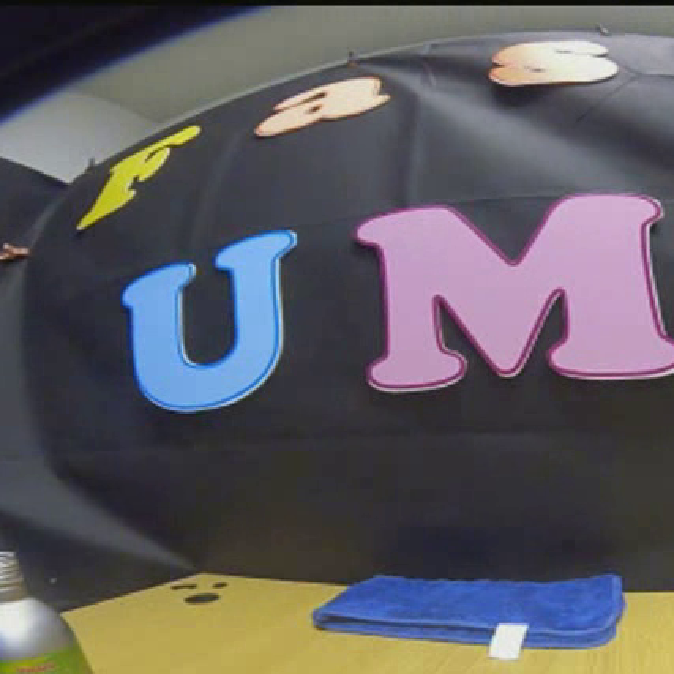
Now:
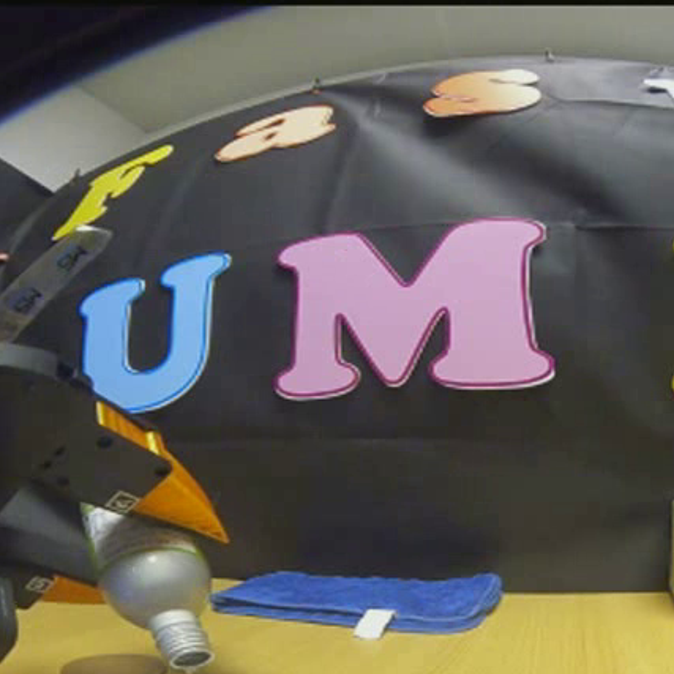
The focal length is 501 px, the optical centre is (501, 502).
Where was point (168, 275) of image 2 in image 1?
[223, 257]
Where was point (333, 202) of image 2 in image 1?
[410, 174]
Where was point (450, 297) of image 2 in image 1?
[565, 277]
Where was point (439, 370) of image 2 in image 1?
[558, 358]
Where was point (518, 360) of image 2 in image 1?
[646, 348]
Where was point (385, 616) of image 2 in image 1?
[519, 631]
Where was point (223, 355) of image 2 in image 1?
[300, 344]
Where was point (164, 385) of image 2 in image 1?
[233, 379]
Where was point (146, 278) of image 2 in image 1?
[196, 262]
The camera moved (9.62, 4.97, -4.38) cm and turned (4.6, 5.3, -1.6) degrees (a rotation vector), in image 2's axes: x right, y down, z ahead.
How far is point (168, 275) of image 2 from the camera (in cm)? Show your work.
Match in image 1: (223, 257)
Lens distortion: too large to triangulate
Estimated depth ≈ 60.2 cm
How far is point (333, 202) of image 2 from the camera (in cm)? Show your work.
Match in image 1: (410, 174)
Lens distortion: too large to triangulate
Estimated depth ≈ 58.3 cm
